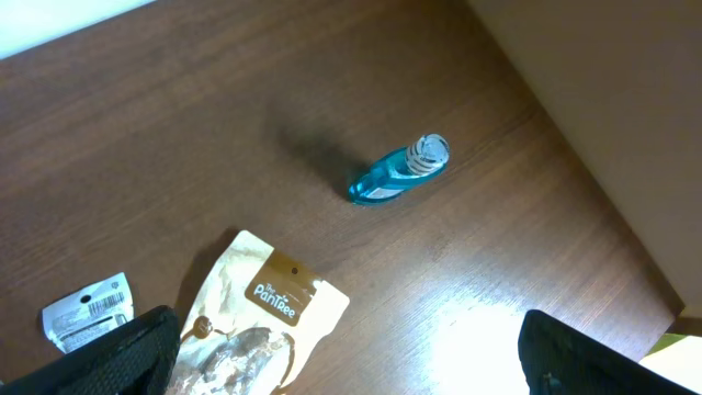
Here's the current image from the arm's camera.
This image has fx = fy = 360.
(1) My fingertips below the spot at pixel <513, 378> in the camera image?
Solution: No.
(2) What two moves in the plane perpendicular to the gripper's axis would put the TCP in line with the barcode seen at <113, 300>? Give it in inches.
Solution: 9.9 inches to the left / 7.3 inches down.
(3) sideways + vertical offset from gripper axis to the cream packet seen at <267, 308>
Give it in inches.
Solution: 3.5 inches to the left / 7.9 inches down.
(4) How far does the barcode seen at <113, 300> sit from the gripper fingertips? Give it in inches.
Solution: 15.1 inches.
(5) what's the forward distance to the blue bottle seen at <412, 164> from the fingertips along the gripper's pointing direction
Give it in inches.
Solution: 9.5 inches.
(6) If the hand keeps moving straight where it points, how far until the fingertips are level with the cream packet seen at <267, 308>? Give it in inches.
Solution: 9.0 inches.
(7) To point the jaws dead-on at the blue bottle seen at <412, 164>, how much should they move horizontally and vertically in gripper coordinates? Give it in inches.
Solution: 2.3 inches to the right / 1.5 inches down.
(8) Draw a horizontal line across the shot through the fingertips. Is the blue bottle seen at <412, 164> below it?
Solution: No.
